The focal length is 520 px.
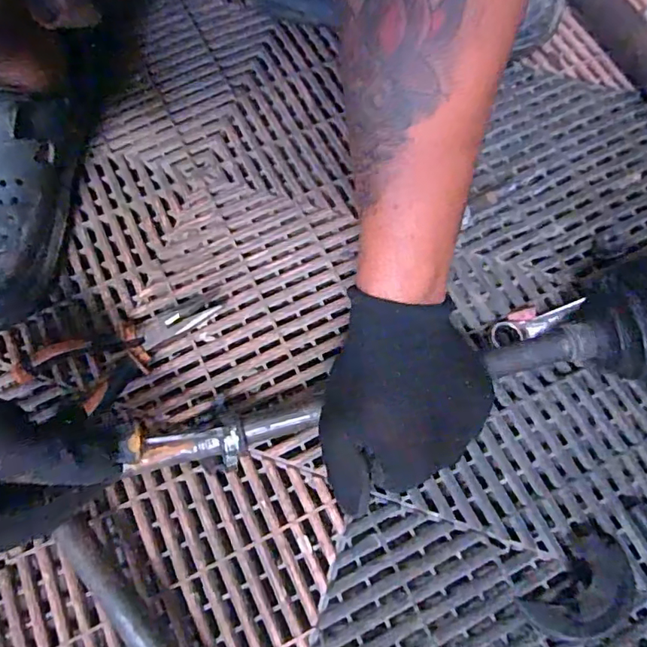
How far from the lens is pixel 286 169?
1.452ft

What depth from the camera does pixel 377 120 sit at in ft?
0.828

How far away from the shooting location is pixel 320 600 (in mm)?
335

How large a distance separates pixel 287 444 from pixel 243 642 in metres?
0.124

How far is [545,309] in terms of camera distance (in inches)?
15.66

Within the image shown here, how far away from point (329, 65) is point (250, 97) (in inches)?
3.15

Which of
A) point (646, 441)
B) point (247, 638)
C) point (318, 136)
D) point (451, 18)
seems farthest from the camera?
point (318, 136)

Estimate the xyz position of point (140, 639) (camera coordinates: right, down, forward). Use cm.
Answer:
(-10.6, 18.2, 29.9)

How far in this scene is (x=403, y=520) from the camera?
1.158 ft

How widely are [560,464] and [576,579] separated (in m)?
0.071

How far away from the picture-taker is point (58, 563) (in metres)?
0.340

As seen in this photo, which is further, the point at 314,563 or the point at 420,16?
the point at 314,563

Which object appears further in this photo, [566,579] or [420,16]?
[566,579]

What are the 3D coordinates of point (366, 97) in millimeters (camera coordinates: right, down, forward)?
(21, -110, 251)

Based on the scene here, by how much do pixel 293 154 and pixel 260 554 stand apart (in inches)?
12.55

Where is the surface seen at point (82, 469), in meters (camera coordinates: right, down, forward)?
(-0.132, 0.080, 0.282)

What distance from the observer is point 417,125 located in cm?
24.9

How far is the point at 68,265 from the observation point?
1.364 ft

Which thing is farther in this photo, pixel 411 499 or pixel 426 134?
pixel 411 499

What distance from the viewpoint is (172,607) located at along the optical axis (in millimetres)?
333

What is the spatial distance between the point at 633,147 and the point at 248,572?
0.454 meters

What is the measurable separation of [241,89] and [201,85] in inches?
1.53

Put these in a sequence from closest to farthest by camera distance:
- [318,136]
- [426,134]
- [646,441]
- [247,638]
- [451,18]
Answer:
[451,18], [426,134], [247,638], [646,441], [318,136]
